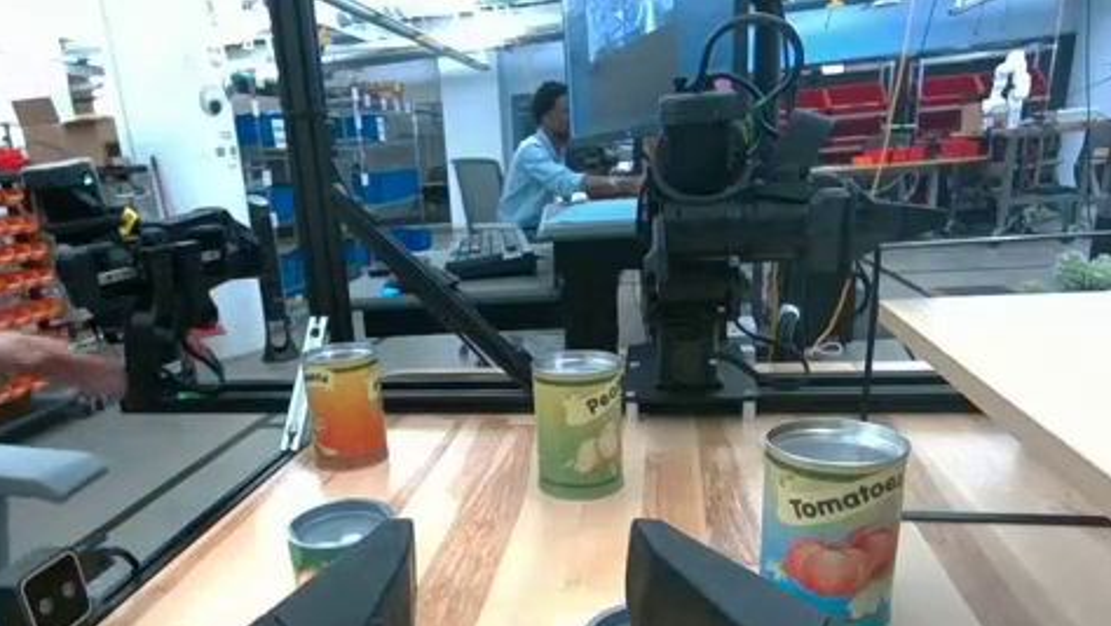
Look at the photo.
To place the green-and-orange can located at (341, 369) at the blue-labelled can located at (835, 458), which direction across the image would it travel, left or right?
right
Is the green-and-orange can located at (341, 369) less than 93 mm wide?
yes
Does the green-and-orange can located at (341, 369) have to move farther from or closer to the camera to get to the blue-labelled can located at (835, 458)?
closer
